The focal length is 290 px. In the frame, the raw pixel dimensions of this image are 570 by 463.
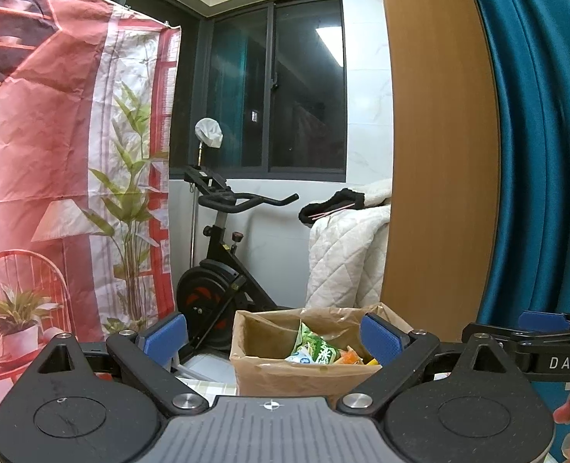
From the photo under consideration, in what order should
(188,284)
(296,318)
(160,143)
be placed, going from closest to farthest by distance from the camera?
(296,318), (160,143), (188,284)

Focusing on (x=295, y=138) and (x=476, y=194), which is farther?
(x=295, y=138)

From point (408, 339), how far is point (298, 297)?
1.455 m

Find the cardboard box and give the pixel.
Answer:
(278, 377)

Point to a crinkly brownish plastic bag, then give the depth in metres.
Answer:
[328,319], 0.549 metres

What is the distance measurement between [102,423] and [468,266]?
83.1 cm

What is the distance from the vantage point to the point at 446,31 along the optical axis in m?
0.585

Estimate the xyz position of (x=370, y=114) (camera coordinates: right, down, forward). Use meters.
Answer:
(0.413, -0.566, 1.265)

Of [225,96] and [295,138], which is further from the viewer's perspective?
[225,96]

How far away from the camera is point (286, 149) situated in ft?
5.329

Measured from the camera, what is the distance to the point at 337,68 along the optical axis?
4.679 feet

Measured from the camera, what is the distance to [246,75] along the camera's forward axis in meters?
1.676

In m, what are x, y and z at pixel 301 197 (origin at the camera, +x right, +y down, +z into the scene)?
(0.084, -0.170, 1.453)

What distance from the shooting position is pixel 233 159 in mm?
1773

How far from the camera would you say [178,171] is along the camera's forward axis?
1.627 metres

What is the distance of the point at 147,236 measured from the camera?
1046mm

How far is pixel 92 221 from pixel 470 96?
1208 millimetres

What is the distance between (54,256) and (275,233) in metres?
1.091

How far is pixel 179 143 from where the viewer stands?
1712mm
